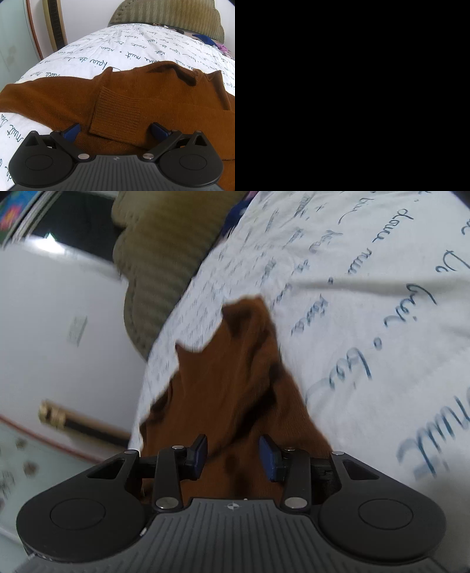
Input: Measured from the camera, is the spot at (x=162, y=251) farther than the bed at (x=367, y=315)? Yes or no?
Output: Yes.
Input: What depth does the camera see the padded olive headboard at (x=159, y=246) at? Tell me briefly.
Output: Looks like 1.078m.
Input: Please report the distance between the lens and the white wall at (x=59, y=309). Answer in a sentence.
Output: It's about 0.943m away.
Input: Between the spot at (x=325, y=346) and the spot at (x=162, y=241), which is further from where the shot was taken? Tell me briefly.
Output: Looks like the spot at (x=162, y=241).
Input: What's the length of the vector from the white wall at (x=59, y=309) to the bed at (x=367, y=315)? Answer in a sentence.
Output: I'd say 1.463m.
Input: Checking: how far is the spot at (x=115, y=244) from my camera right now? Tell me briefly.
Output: Close to 0.974m.
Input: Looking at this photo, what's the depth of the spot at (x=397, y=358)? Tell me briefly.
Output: Around 0.087m.
